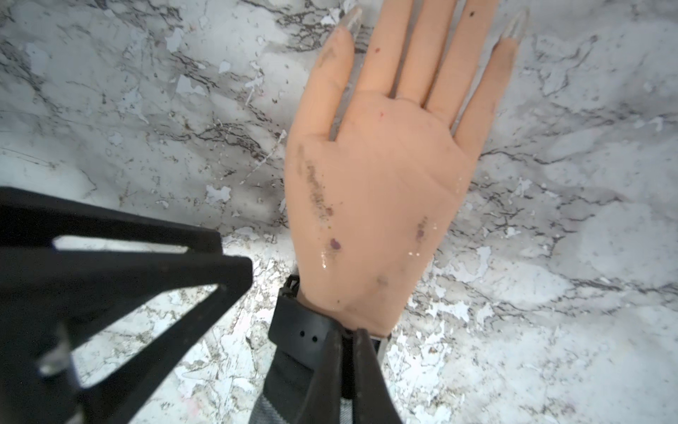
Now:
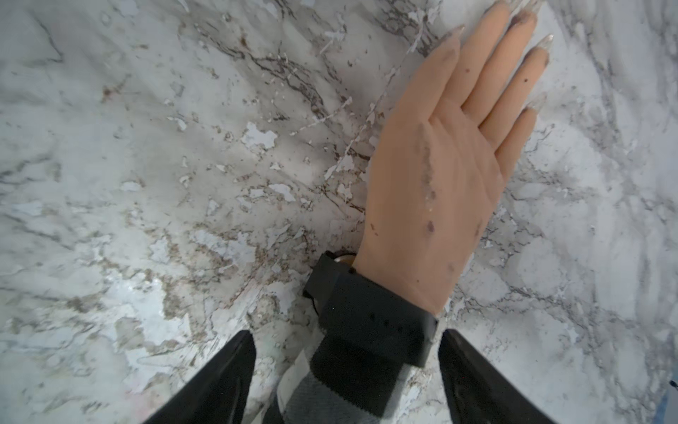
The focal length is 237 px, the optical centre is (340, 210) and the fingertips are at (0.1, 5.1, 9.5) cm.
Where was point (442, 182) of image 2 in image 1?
[340, 195]
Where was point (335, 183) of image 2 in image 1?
[288, 214]
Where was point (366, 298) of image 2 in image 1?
[293, 317]
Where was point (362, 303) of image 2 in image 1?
[291, 322]
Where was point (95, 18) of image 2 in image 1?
[104, 154]
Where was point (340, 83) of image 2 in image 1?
[271, 122]
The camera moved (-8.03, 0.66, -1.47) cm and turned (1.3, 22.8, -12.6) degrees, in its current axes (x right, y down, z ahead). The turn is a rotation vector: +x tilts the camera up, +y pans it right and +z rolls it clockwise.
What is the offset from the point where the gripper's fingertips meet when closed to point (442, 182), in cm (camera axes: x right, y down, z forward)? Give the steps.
Match in image 1: (340, 195)
Lens distortion: small
Corrected for the turn = (340, 195) rotated by (-1.3, -22.8, 12.6) degrees = (244, 189)
Parallax in x = 244 - 442 = -198 px
Pixels from centre = 244 - 340 = -96 px
Depth = (focal length * move right - pixels from centre * move ahead) / parallax = (237 * (-8.03) - (-96) * (-1.47)) / (-198) = (-1903.11 - 141.12) / (-198) = -2044.23 / (-198) = 10.3 cm
Right of the camera = (x - centre x) * depth / focal length = (442 - 340) * 10.3 / 237 = 4.4 cm
Down from the camera = (y - centre y) * depth / focal length = (182 - 210) * 10.3 / 237 = -1.2 cm
From the fingertips = (right, down, depth) - fingertips = (4.4, -1.2, 10.3) - (0.1, 5.1, 9.5) = (4.3, -6.3, 0.8) cm
If I closed now, would that point be between the fingertips? no
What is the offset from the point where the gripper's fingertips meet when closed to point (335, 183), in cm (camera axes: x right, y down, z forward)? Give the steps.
Match in image 1: (288, 214)
Lens distortion: small
Corrected for the turn = (288, 214) rotated by (-1.3, -22.8, 12.6) degrees = (174, 195)
Parallax in x = 174 - 335 = -161 px
Pixels from centre = 174 - 340 = -166 px
Depth = (focal length * move right - pixels from centre * move ahead) / parallax = (237 * (-8.03) - (-166) * (-1.47)) / (-161) = (-1903.11 - 244.02) / (-161) = -2147.13 / (-161) = 13.3 cm
Right of the camera = (x - centre x) * depth / focal length = (335 - 340) * 13.3 / 237 = -0.3 cm
Down from the camera = (y - centre y) * depth / focal length = (183 - 210) * 13.3 / 237 = -1.5 cm
From the fingertips = (right, down, depth) - fingertips = (-0.3, -1.5, 13.3) - (0.1, 5.1, 9.5) = (-0.4, -6.6, 3.8) cm
If I closed now, would that point be between the fingertips? no
